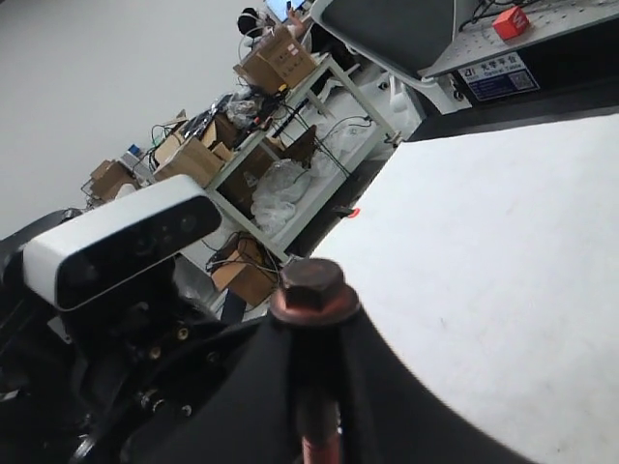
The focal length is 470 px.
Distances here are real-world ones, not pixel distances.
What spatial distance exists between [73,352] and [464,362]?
316 millimetres

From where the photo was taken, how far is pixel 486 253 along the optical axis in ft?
1.614

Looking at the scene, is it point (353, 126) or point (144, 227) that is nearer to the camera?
point (144, 227)

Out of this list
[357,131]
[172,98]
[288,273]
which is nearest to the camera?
[288,273]

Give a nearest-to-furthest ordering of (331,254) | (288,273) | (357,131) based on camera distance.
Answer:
(288,273)
(331,254)
(357,131)

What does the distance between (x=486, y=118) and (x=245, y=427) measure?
2.319ft

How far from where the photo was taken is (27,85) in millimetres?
3086

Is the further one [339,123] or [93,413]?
[339,123]

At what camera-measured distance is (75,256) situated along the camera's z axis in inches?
8.01

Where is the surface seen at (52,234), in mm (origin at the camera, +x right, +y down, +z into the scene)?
(-118, 10, 217)

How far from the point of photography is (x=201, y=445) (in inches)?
2.74

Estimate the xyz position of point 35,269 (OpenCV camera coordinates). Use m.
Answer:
(-0.119, 0.025, 0.207)

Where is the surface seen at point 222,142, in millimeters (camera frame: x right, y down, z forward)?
(-387, -305, 2084)

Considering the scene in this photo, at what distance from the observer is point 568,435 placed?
12.39 inches

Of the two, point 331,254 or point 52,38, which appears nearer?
point 331,254

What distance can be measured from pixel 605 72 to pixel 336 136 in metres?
2.343

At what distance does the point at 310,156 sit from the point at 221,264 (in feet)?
2.835

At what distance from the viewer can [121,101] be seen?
3.281m

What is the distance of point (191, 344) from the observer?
23.8cm

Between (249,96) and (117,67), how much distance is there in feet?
4.991

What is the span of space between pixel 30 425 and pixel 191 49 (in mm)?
3492

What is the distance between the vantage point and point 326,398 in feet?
0.352

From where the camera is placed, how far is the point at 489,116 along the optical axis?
2.301 feet
